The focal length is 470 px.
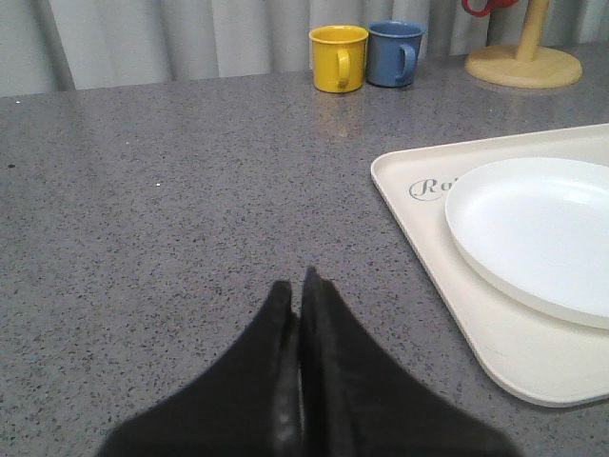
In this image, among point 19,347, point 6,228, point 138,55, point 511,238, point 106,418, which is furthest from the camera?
point 138,55

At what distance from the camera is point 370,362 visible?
0.080 metres

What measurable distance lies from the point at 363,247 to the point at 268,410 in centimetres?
30.1

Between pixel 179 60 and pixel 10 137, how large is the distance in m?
0.247

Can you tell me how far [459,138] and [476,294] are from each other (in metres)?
0.237

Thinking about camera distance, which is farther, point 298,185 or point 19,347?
point 298,185

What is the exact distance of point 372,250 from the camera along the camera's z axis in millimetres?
356

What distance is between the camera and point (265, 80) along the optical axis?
67.1 cm

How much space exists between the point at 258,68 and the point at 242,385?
66.2cm

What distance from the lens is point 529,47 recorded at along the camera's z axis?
64.0cm

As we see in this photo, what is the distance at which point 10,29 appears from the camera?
60.4 cm

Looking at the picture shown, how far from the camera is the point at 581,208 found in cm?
38.3

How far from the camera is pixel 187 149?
0.503 metres

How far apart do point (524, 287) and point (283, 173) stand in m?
0.236

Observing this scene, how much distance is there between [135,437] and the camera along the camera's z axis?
5.6 centimetres

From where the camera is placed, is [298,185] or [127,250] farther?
[298,185]

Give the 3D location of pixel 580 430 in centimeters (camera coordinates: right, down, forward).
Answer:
(14.0, 11.4, 23.8)

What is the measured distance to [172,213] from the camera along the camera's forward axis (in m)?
0.406

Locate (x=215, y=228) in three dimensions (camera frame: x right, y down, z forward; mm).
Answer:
(-74, 17, 385)

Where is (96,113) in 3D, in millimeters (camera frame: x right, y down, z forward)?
(-261, -117, 588)

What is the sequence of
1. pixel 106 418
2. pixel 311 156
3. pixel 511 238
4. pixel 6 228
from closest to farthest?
1. pixel 106 418
2. pixel 511 238
3. pixel 6 228
4. pixel 311 156

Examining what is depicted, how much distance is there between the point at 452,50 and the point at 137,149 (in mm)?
505

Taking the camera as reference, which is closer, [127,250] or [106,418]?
[106,418]
